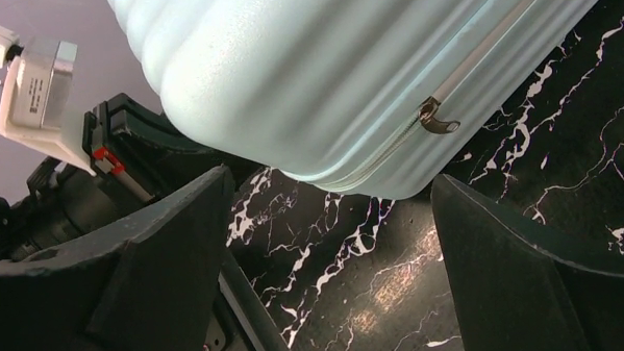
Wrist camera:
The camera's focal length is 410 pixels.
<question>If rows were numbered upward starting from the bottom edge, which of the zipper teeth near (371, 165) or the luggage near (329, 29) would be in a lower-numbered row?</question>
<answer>The zipper teeth</answer>
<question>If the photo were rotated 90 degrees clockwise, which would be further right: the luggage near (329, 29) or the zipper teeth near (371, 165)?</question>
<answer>The luggage</answer>
